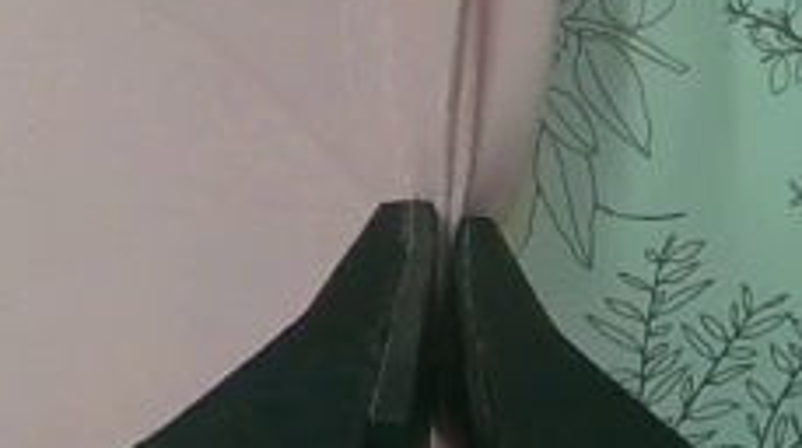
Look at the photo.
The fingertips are 4.2cm off the table.
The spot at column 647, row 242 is 0.0cm above the table.
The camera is 19.0cm above the table.
